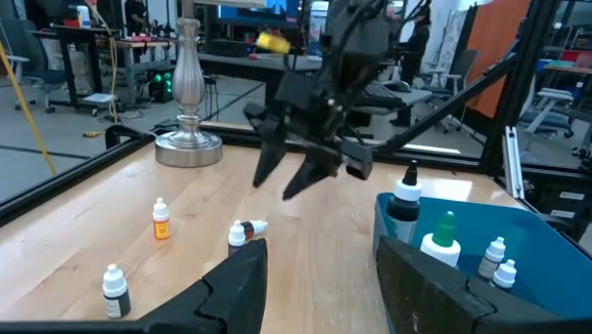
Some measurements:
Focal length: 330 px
- Is a left pan the correct fix for the tiny whitish food coloring bottle at pixel column 160, row 214 being off-centre?
(A) no
(B) yes
- B
- If a text caption were centered exactly between the tiny whitish food coloring bottle at pixel column 160, row 214 and the white cap at pixel column 505, row 273, on which side of the caption would the white cap at pixel column 505, row 273 be: right or left?
(A) right
(B) left
- A
- Where, left or right, would the white cap at pixel column 505, row 273 be in a left-right mirrored copy of the picture?
(A) right
(B) left
- B
